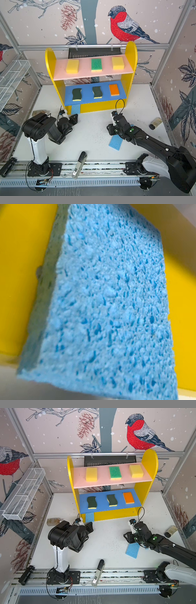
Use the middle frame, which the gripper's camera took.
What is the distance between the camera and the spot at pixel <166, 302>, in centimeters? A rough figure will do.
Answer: 14 cm
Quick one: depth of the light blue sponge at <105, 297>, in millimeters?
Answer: 108 mm
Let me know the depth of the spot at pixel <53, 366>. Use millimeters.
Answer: 80 mm
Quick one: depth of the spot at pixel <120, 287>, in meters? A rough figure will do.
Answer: 0.12 m
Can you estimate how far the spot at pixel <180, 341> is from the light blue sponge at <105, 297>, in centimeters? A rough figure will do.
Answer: 8 cm
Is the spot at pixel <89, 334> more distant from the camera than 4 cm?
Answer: Yes
